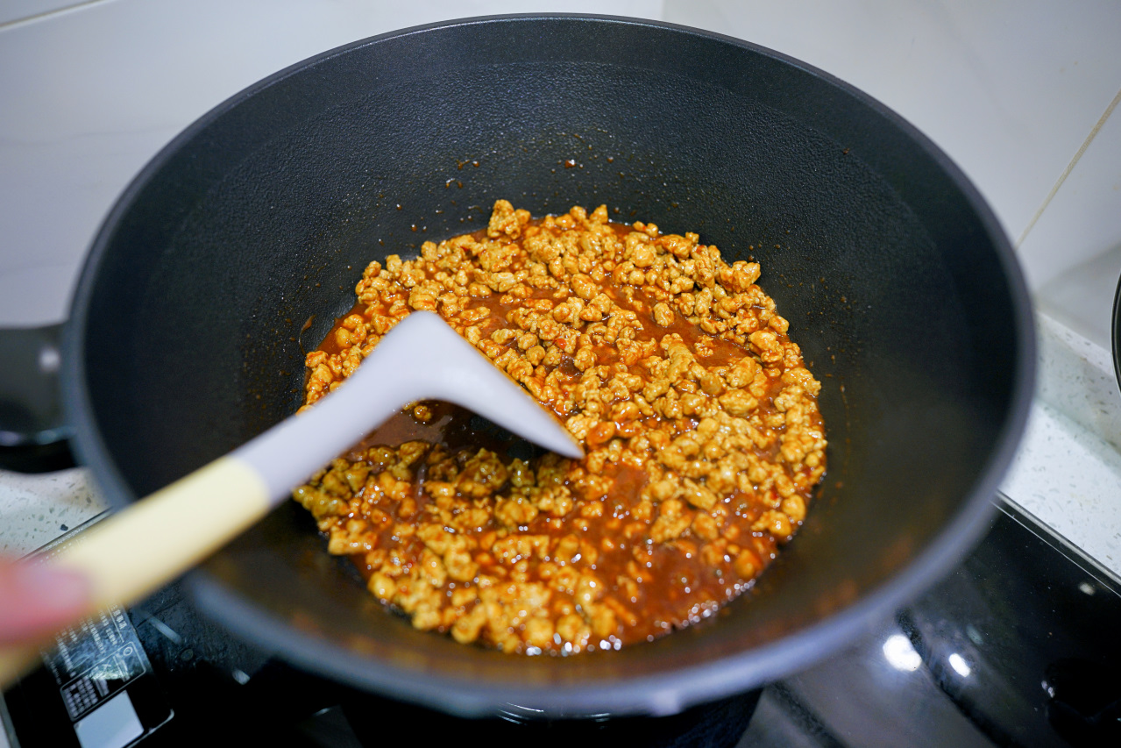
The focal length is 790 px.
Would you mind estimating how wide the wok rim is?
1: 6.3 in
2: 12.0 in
2
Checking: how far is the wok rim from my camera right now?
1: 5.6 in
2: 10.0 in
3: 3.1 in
2
